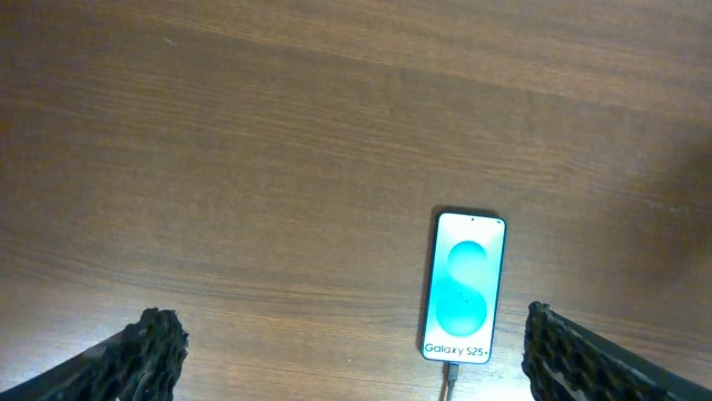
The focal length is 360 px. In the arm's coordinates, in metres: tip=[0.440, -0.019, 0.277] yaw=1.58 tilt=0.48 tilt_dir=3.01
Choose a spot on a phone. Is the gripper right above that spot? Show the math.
Phone: at (468, 237)
Where the gripper would land: (334, 239)
Error right in the picture ≈ 0.142 m
Error up in the picture ≈ 0.004 m
Picture right, in the arm's axes = (cos(yaw), sin(yaw)) = (cos(1.58), sin(1.58)) = (-0.009, 1.000)
Picture up, in the arm's axes = (-sin(yaw), cos(yaw)) = (-1.000, -0.009)
Move = error right * picture right + error up * picture up = 0.142 * (-0.009, 1.000) + 0.004 * (-1.000, -0.009) = (-0.005, 0.142) m
Goal = tip + move = (0.440, -0.019) + (-0.005, 0.142) = (0.435, 0.123) m
Length of the move = sqrt((-0.005)^2 + 0.142^2) = 0.142 m
Lined up (within 0.02 m)? 0.142 >= 0.02, so no
